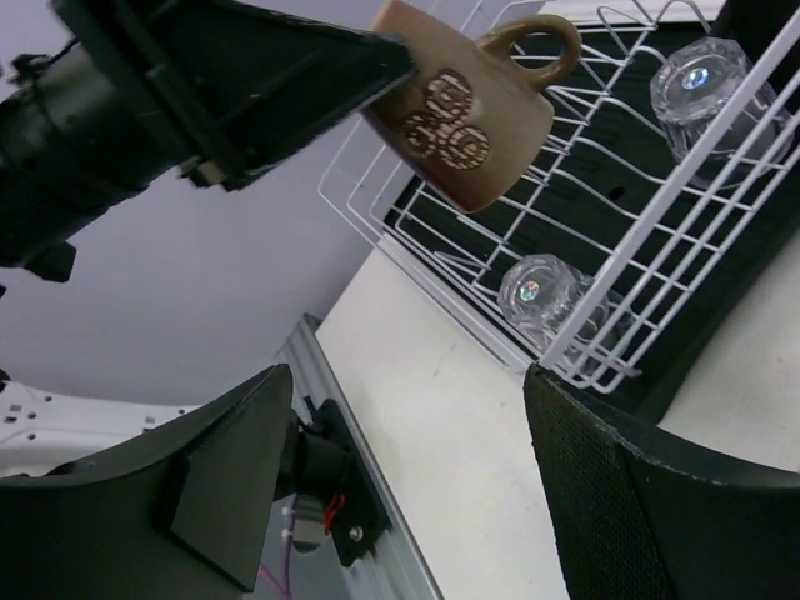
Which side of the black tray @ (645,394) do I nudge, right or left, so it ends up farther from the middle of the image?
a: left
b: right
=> a
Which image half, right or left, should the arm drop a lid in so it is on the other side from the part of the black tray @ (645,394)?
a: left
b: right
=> a
